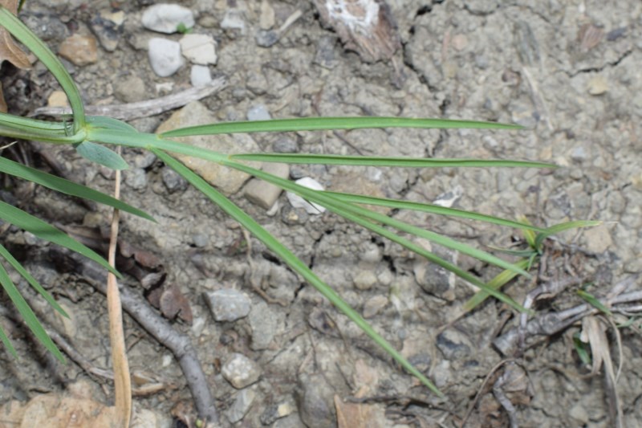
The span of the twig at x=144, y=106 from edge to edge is 0.3 centimetres.
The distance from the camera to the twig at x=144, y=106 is 20.0 centimetres.
